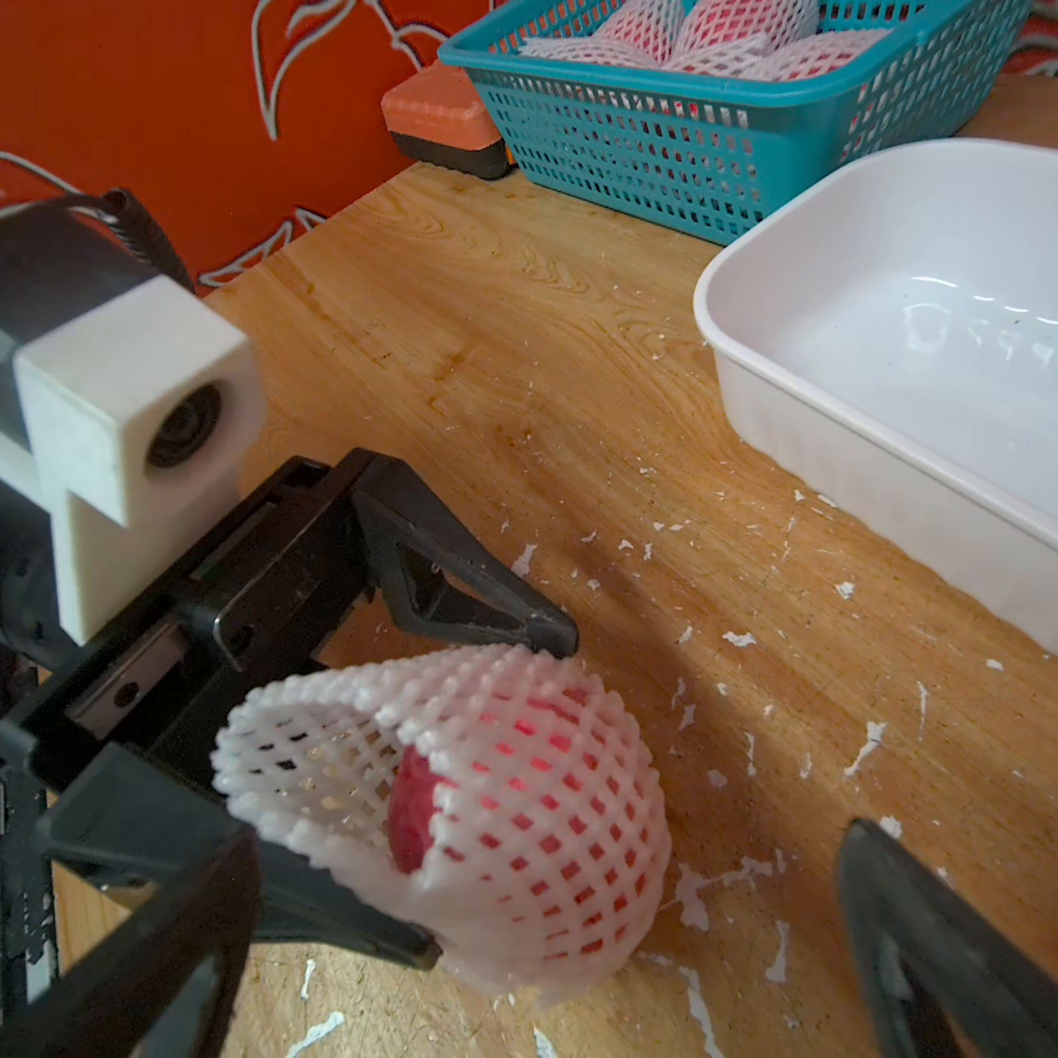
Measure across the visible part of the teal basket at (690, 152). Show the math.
True size: about 33.2 cm
Edges: (495, 121), (966, 121)
Size in the image = 966 - 495 = 471 px
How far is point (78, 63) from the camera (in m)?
0.50
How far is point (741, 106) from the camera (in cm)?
28.0
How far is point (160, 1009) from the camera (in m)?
0.07
